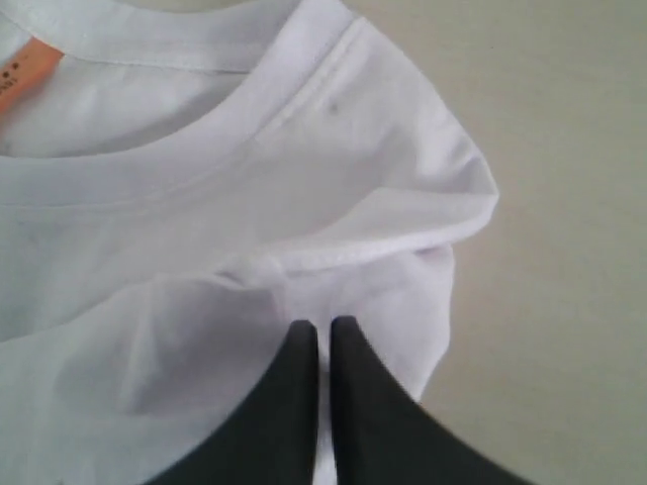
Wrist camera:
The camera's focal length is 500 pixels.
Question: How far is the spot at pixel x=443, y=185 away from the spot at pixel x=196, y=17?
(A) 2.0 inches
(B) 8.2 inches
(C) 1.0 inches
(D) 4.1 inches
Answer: D

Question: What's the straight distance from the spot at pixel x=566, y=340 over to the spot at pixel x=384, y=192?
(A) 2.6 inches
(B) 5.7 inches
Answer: A

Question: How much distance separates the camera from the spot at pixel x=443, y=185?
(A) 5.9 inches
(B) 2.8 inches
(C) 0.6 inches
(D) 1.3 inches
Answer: A

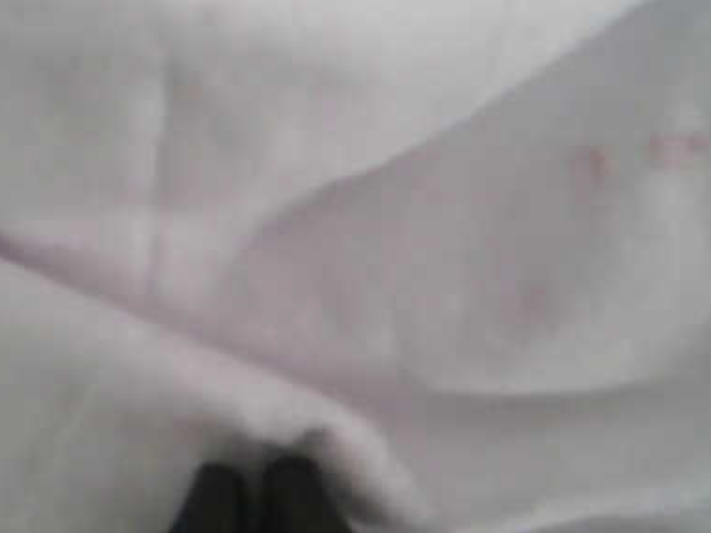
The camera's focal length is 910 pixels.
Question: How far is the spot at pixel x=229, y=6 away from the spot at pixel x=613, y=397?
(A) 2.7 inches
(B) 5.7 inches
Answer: A

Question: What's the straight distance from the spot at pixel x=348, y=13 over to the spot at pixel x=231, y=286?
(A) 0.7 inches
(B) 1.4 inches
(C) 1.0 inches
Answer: B

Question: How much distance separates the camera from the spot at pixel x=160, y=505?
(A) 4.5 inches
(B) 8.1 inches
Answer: A

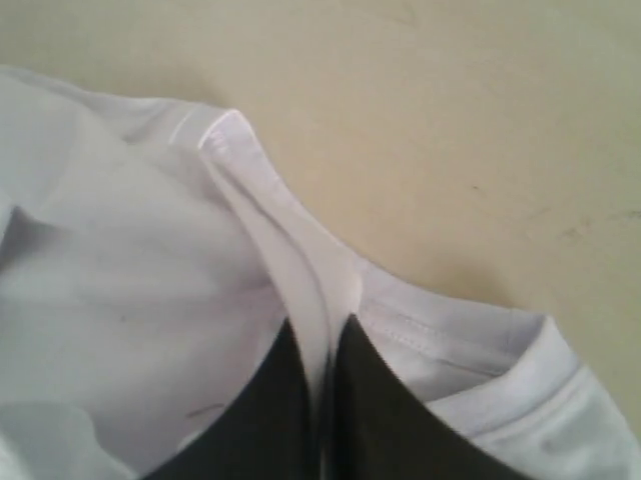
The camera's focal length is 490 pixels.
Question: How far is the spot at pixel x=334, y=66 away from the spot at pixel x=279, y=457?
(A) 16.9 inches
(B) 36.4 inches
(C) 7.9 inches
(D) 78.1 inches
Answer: C

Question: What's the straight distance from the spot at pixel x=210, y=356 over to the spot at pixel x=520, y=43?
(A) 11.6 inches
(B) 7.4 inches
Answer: B

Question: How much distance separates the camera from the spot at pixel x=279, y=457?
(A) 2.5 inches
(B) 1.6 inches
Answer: A

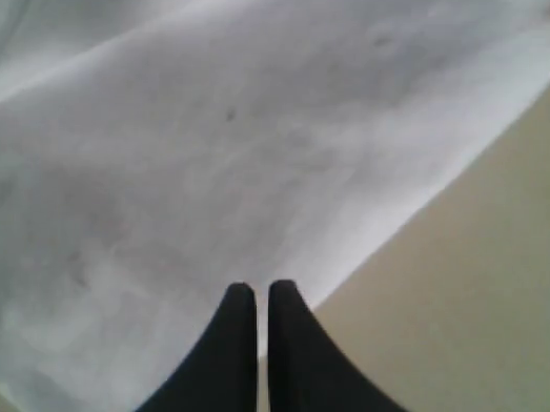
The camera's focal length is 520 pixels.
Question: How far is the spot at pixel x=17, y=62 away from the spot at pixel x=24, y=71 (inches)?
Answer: 0.2 inches.

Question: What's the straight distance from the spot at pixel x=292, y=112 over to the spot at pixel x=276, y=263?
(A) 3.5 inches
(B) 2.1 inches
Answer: B

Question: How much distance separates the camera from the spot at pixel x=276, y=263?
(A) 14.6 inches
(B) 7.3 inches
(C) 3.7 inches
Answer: B

